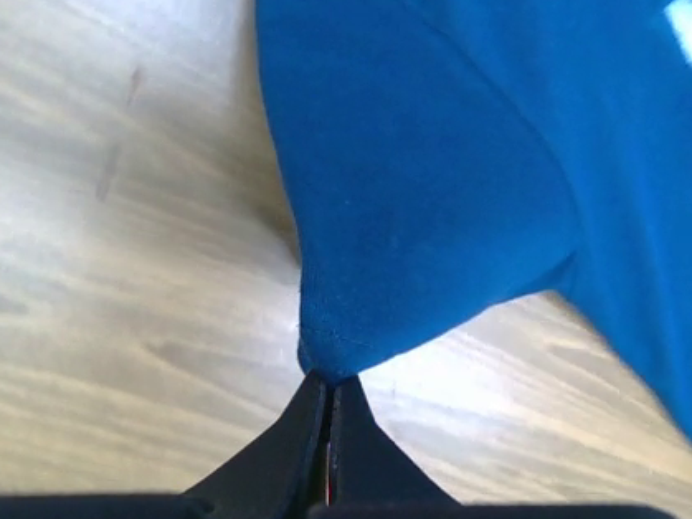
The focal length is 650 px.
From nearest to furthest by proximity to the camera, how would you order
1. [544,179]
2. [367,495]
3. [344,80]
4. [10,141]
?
[367,495]
[10,141]
[344,80]
[544,179]

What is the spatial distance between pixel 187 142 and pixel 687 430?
31.9 cm

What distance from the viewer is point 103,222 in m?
0.261

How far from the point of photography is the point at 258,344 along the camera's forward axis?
291 mm

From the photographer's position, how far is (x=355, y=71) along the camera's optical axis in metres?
0.271

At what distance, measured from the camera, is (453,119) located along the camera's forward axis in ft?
0.935

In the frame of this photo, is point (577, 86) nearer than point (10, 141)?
No

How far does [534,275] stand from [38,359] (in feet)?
0.739

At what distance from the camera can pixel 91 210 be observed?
259 millimetres

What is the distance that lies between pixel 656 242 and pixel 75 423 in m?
0.292

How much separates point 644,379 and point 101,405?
28.2cm

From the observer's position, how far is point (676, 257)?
33.4 cm

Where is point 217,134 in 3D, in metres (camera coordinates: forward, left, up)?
(0.264, 0.052, 0.050)

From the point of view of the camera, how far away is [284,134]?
27.1 cm

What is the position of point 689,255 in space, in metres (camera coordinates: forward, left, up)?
(0.336, -0.181, 0.002)

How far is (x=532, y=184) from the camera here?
29.9 cm

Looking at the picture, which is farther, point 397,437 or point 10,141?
point 397,437

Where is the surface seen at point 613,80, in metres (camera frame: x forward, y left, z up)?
(0.300, -0.123, 0.082)

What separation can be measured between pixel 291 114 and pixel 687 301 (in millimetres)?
235

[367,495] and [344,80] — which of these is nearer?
[367,495]

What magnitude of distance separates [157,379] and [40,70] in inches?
5.18

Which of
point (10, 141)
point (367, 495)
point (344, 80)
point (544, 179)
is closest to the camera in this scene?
point (367, 495)

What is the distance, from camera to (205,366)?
0.287 m
